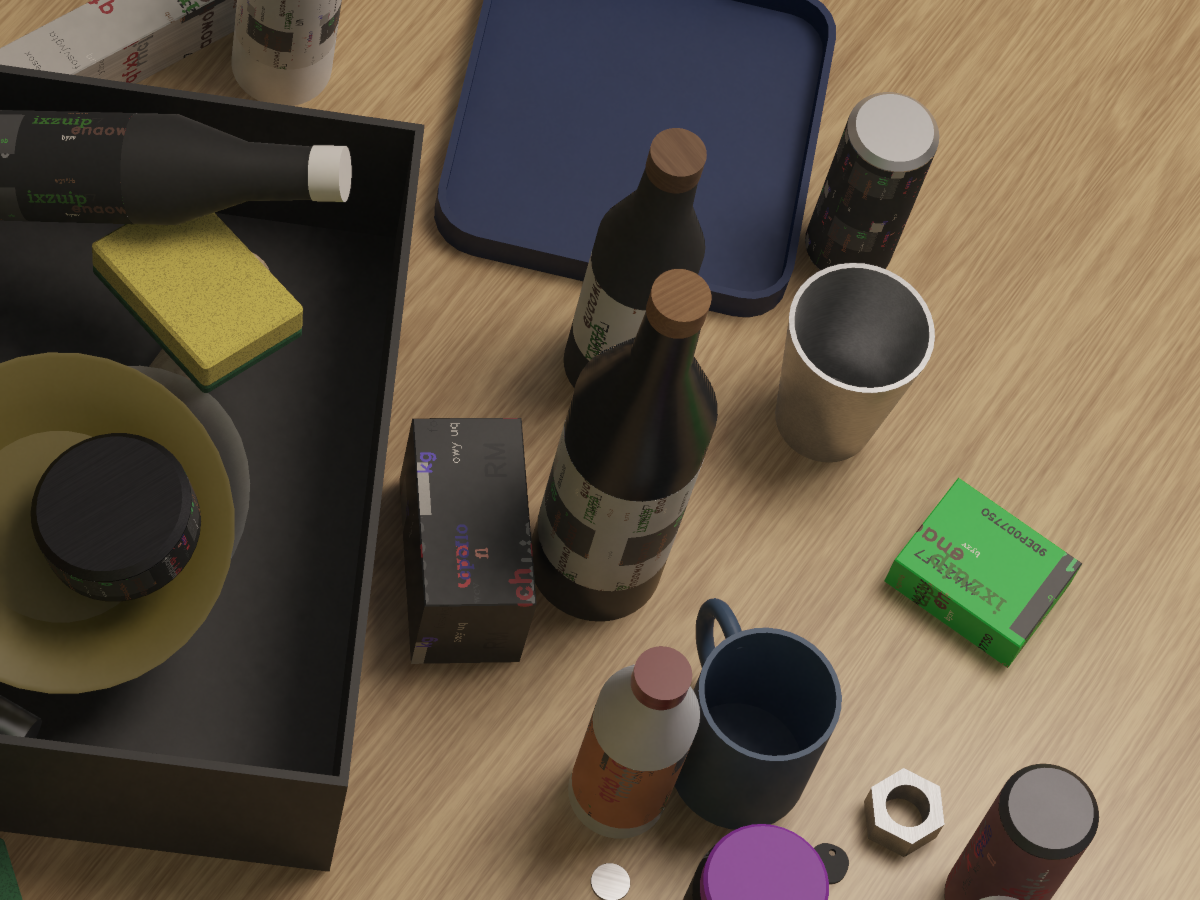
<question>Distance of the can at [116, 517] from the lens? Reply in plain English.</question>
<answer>Seen from the camera, the can at [116, 517] lies at a depth of 191 centimetres.</answer>
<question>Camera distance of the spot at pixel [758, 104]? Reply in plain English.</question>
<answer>The distance between the camera and the spot at pixel [758, 104] comes out to 223 centimetres.</answer>
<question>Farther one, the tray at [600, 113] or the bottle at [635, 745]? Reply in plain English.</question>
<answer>Of the two, the tray at [600, 113] and the bottle at [635, 745], the farther is the tray.</answer>
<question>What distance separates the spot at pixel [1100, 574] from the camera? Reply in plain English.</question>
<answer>The spot at pixel [1100, 574] lies at roughly 212 centimetres from the camera.</answer>
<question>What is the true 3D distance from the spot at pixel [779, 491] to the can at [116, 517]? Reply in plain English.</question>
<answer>Straight-line distance, the spot at pixel [779, 491] to the can at [116, 517]: 41 centimetres.</answer>
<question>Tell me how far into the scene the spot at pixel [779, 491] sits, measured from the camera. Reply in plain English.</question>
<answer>The picture puts the spot at pixel [779, 491] at a depth of 212 centimetres.</answer>
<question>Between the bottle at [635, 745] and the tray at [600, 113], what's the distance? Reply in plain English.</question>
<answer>As the crow flies, the bottle at [635, 745] to the tray at [600, 113] is 47 centimetres.</answer>
